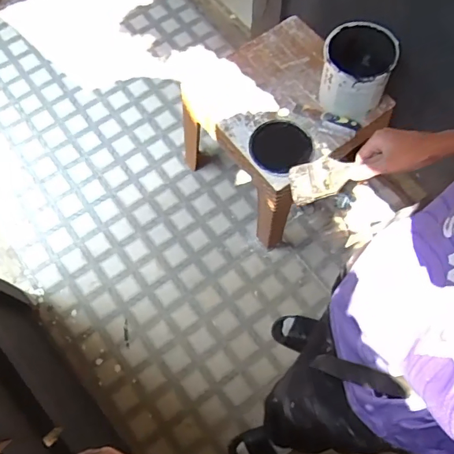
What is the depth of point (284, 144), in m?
1.28
